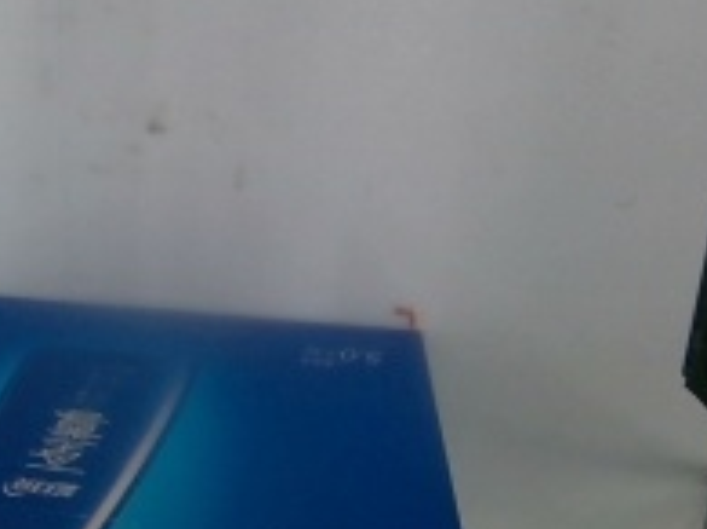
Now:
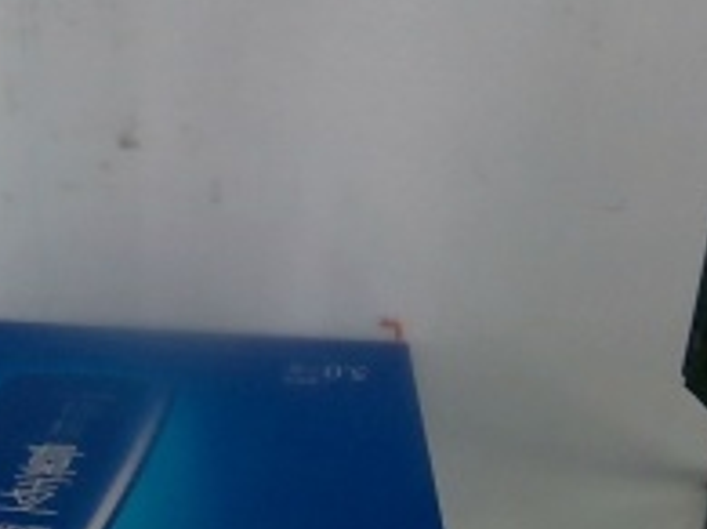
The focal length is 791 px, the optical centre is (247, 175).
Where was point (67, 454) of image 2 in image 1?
[92, 420]
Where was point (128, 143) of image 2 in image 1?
[156, 127]
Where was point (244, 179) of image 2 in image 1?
[268, 166]
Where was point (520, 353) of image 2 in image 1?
[530, 344]
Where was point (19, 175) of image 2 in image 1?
[50, 156]
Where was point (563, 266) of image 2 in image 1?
[575, 260]
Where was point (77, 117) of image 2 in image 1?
[108, 101]
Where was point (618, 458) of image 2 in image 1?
[623, 451]
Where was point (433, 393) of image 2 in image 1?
[444, 381]
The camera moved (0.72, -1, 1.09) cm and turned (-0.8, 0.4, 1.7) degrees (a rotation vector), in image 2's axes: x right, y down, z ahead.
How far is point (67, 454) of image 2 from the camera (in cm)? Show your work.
Match in image 1: (92, 420)
Lens distortion: small
Corrected for the turn = (92, 420) rotated by (0.8, -0.4, -1.7) degrees = (94, 413)
Disparity in y = 413 - 454 = -41 px
Pixels from centre = 413 - 175 = 238 px
Depth = (focal length · move down - pixels from centre · move ahead) / disparity = (791 · (-1) - 238 · 1.09) / (-41) = (-791 - 259.42) / (-41) = -1050.42 / (-41) = 25.6 cm
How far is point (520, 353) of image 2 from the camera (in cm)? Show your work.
Match in image 1: (530, 344)
Lens distortion: small
Corrected for the turn = (530, 344) rotated by (0.8, -0.4, -1.7) degrees = (528, 324)
Disparity in y = 324 - 353 = -29 px
Pixels from centre = 324 - 175 = 149 px
Depth = (focal length · move down - pixels from centre · move ahead) / disparity = (791 · (-1) - 149 · 1.09) / (-29) = (-791 - 162.41) / (-29) = -953.41 / (-29) = 32.9 cm
